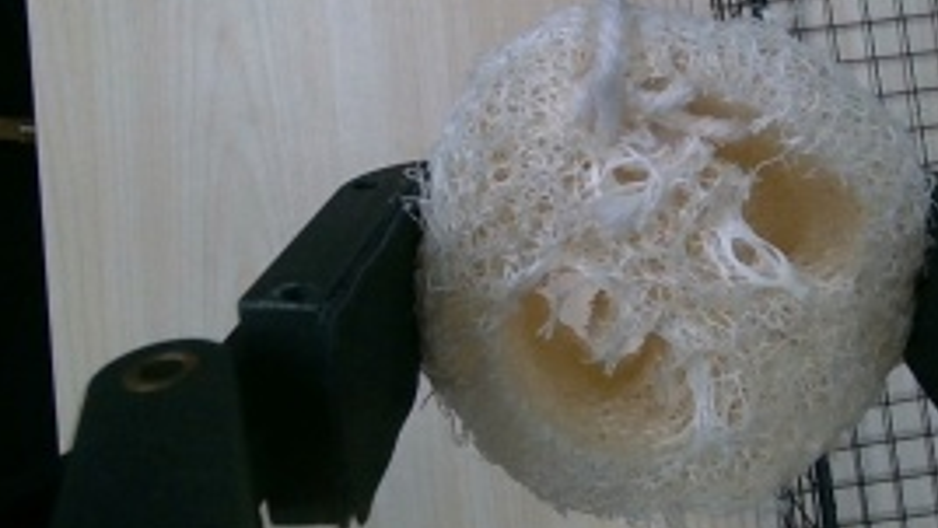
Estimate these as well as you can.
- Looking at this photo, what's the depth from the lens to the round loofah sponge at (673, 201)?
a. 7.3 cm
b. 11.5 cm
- a.
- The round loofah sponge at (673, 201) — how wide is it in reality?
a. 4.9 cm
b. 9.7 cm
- a.
